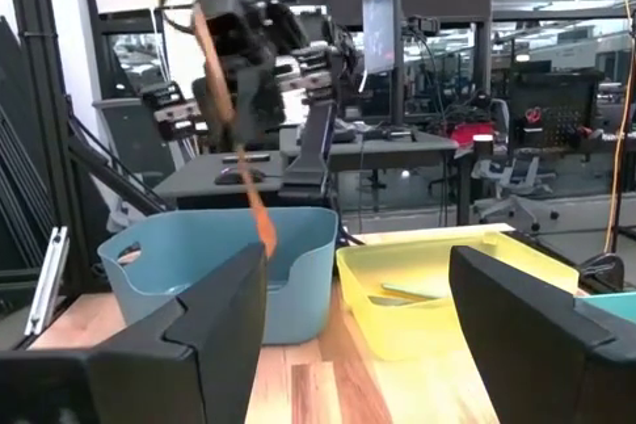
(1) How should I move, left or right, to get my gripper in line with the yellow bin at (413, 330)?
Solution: Right
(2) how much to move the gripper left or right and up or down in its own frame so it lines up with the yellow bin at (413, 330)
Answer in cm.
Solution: Right by 7.7 cm / down by 24.2 cm
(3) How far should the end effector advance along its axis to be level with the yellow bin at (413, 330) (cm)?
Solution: About 27.0 cm
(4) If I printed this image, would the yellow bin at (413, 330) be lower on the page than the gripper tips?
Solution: Yes
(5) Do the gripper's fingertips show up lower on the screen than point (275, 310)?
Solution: No
